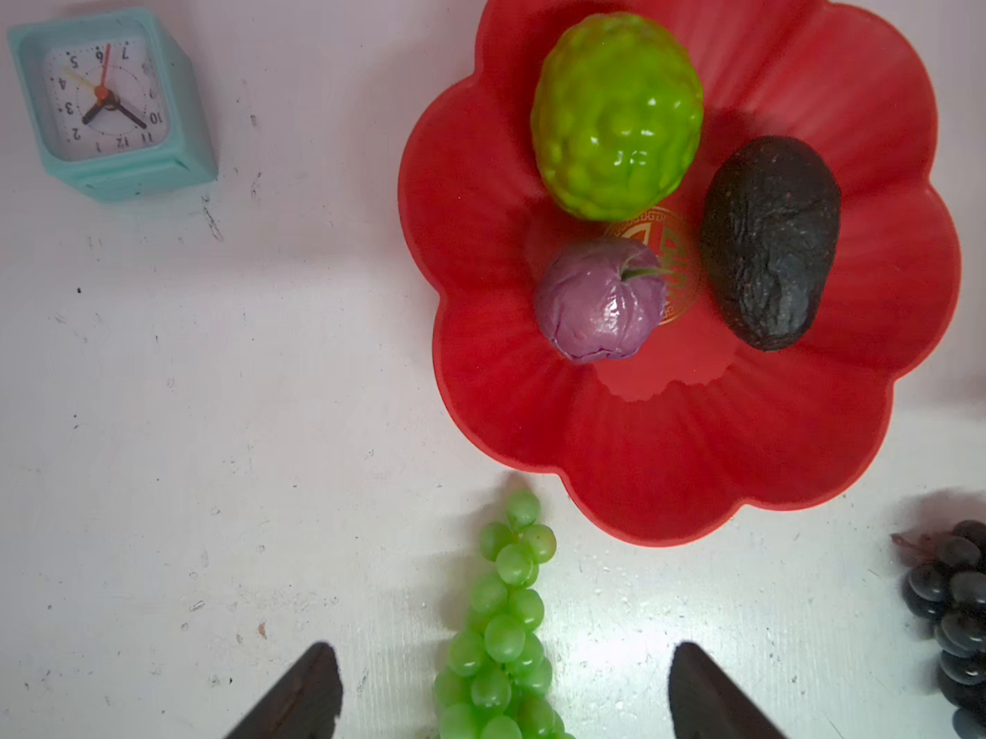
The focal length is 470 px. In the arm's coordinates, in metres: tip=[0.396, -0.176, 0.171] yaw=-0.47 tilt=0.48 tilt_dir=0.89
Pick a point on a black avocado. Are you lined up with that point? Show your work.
Black avocado: pixel (770, 232)
Where the gripper would land: (469, 510)
Error right in the image ≈ 0.131 m
Error up in the image ≈ 0.122 m
Image right, in the arm's axes = (cos(yaw), sin(yaw)) = (cos(-0.47), sin(-0.47)) = (0.892, -0.453)
Image up, in the arm's axes = (-sin(yaw), cos(yaw)) = (0.453, 0.892)
Move = error right × image right + error up × image up = 0.131 × (0.892, -0.453) + 0.122 × (0.453, 0.892) = (0.172, 0.049) m
Goal = tip + move = (0.396, -0.176) + (0.172, 0.049) = (0.568, -0.127) m
Length of the move = √(0.172² + 0.049²) = 0.179 m
Lined up (within 0.02 m)? 0.179 ≥ 0.02, so no
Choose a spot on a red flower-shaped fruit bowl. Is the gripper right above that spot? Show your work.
Red flower-shaped fruit bowl: pixel (704, 425)
Where the gripper would land: (469, 510)
Error right in the image ≈ 0.124 m
Error up in the image ≈ 0.041 m
Image right, in the arm's axes = (cos(yaw), sin(yaw)) = (cos(-0.47), sin(-0.47)) = (0.892, -0.453)
Image up, in the arm's axes = (-sin(yaw), cos(yaw)) = (0.453, 0.892)
Move = error right × image right + error up × image up = 0.124 × (0.892, -0.453) + 0.041 × (0.453, 0.892) = (0.129, -0.020) m
Goal = tip + move = (0.396, -0.176) + (0.129, -0.020) = (0.525, -0.196) m
Length of the move = √(0.129² + (-0.020)²) = 0.131 m
Lined up (within 0.02 m)? 0.131 ≥ 0.02, so no
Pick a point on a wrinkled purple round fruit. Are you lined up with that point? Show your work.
Wrinkled purple round fruit: pixel (603, 287)
Where the gripper would land: (469, 510)
Error right in the image ≈ 0.054 m
Error up in the image ≈ 0.098 m
Image right, in the arm's axes = (cos(yaw), sin(yaw)) = (cos(-0.47), sin(-0.47)) = (0.892, -0.453)
Image up, in the arm's axes = (-sin(yaw), cos(yaw)) = (0.453, 0.892)
Move = error right × image right + error up × image up = 0.054 × (0.892, -0.453) + 0.098 × (0.453, 0.892) = (0.093, 0.063) m
Goal = tip + move = (0.396, -0.176) + (0.093, 0.063) = (0.489, -0.113) m
Length of the move = √(0.093² + 0.063²) = 0.112 m
Lined up (within 0.02 m)? 0.112 ≥ 0.02, so no
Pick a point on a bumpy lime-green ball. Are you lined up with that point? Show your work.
Bumpy lime-green ball: pixel (617, 111)
Where the gripper would land: (469, 510)
Error right in the image ≈ 0.056 m
Error up in the image ≈ 0.161 m
Image right, in the arm's axes = (cos(yaw), sin(yaw)) = (cos(-0.47), sin(-0.47)) = (0.892, -0.453)
Image up, in the arm's axes = (-sin(yaw), cos(yaw)) = (0.453, 0.892)
Move = error right × image right + error up × image up = 0.056 × (0.892, -0.453) + 0.161 × (0.453, 0.892) = (0.123, 0.118) m
Goal = tip + move = (0.396, -0.176) + (0.123, 0.118) = (0.519, -0.058) m
Length of the move = √(0.123² + 0.118²) = 0.170 m
Lined up (within 0.02 m)? 0.170 ≥ 0.02, so no
